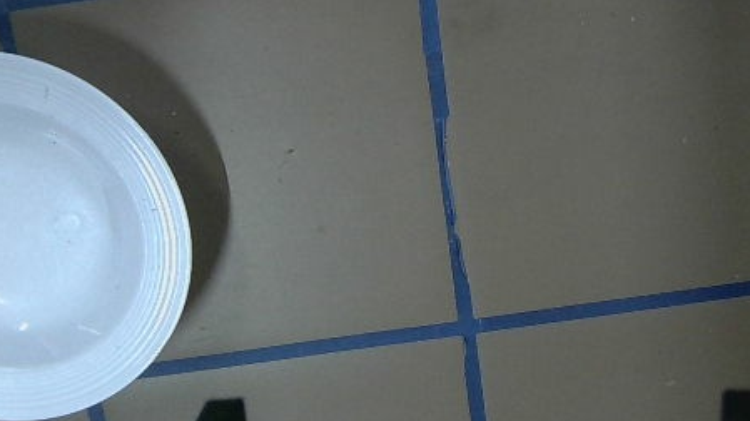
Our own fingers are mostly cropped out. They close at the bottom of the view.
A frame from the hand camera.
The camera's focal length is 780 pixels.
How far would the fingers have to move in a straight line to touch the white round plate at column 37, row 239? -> 15.5 inches
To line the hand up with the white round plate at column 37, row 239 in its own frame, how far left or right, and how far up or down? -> left by 9.6 inches and down by 1.6 inches
